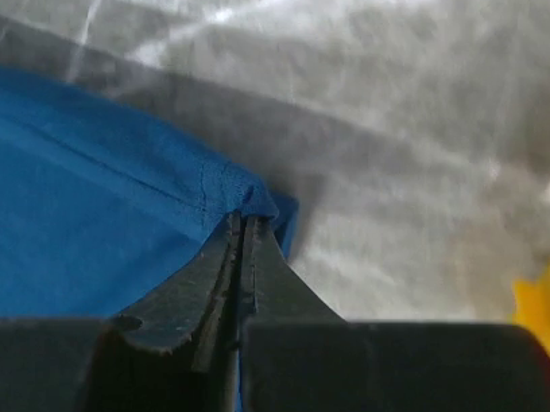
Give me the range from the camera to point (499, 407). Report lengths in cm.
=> 3.2 cm
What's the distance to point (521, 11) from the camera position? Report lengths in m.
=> 0.156 m
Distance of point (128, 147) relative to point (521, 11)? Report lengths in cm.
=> 14.1 cm
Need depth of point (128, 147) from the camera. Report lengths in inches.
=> 7.7 in
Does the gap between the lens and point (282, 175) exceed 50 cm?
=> No
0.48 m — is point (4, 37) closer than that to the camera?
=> Yes
